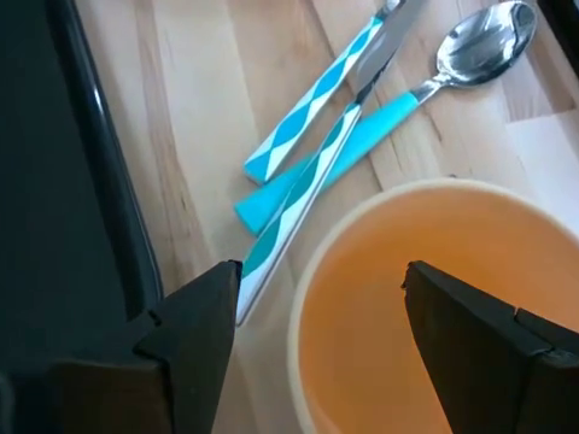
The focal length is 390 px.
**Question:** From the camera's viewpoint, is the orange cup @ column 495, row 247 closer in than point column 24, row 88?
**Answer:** Yes.

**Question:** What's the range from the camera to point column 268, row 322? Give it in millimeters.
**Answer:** 179 millimeters.

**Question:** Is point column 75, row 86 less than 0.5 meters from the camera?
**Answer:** Yes.

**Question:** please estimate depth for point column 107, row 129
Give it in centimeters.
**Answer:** 18.8 centimeters.

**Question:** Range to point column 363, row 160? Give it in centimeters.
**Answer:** 20.4 centimeters.

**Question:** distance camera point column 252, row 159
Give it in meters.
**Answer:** 0.196 meters.

